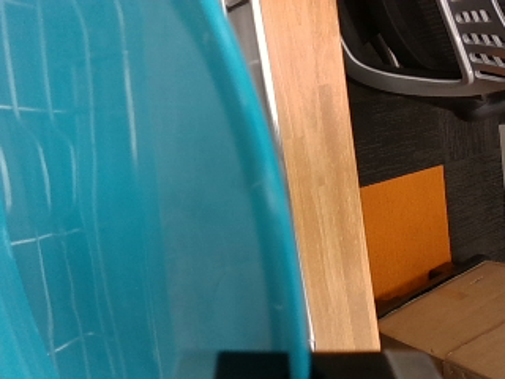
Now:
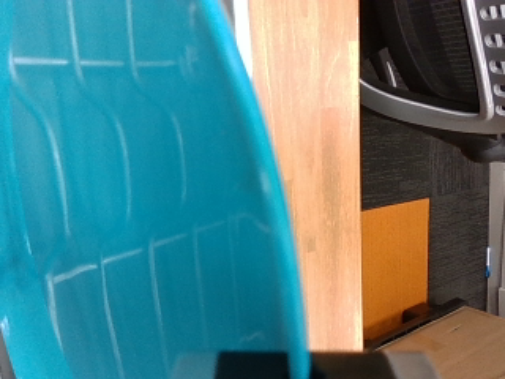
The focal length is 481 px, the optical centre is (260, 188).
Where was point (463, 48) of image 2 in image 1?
[441, 25]
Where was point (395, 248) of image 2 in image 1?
[415, 213]
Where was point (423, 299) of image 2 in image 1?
[447, 258]
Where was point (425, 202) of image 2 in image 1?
[439, 169]
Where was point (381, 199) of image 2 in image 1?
[396, 170]
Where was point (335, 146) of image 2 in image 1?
[331, 111]
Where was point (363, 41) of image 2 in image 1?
[360, 30]
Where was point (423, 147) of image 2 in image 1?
[432, 118]
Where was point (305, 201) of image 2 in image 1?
[314, 150]
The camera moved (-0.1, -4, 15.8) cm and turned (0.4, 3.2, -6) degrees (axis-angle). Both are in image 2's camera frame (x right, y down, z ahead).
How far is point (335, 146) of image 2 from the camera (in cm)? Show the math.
Same point in image 1: (331, 111)
Lens distortion: small
Without the rotation = (331, 111) rotated by (-0.4, -3.2, 6) degrees = (311, 121)
Shift in y = 121 − 146 = -25 px
Pixels from centre = 121 − 188 = -67 px
Depth = (focal length × move down − pixels from centre × move ahead) ÷ shift = (481 × (-4) − (-67) × 15.8) ÷ (-25) = (-1924 − (-1058.6)) ÷ (-25) = -865.4 ÷ (-25) = 34.6 cm
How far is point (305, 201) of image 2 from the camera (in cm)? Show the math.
Same point in image 1: (314, 150)
Lens distortion: small
Without the rotation = (314, 150) rotated by (-0.4, -3.2, 6) degrees = (290, 158)
Shift in y = 158 − 201 = -43 px
Pixels from centre = 158 − 188 = -30 px
Depth = (focal length × move down − pixels from centre × move ahead) ÷ shift = (481 × (-4) − (-30) × 15.8) ÷ (-43) = (-1924 − (-474)) ÷ (-43) = -1450 ÷ (-43) = 33.7 cm
